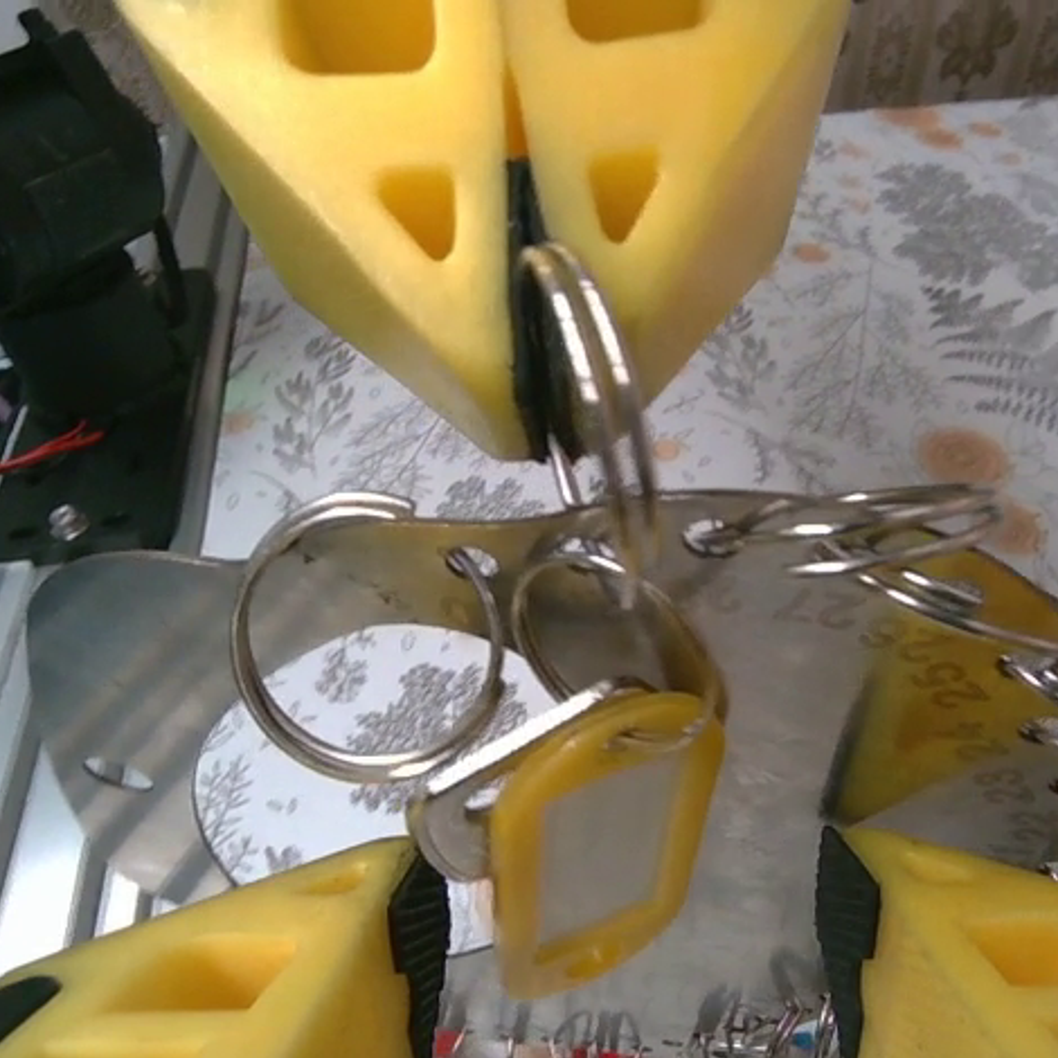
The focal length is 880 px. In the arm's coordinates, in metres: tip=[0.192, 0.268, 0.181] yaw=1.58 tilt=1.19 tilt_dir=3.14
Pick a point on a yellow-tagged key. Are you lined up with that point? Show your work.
Yellow-tagged key: at (595, 834)
Where the gripper would land if lowered straight down: (634, 874)
Error right in the picture ≈ -0.004 m
Error up in the picture ≈ -0.001 m
Picture right, in the arm's axes = (cos(yaw), sin(yaw)) = (cos(1.58), sin(1.58)) = (-0.009, 1.000)
Picture up, in the arm's axes = (-sin(yaw), cos(yaw)) = (-1.000, -0.009)
Move = error right · picture right + error up · picture up = -0.004 · (-0.009, 1.000) + (-0.001) · (-1.000, -0.009) = (0.001, -0.004) m
New position = tip + move = (0.192, 0.268) + (0.001, -0.004) = (0.193, 0.264) m
Length of the move = √(0.001² + (-0.004)²) = 0.004 m
Lined up (within 0.02 m)? 0.004 < 0.02, so yes
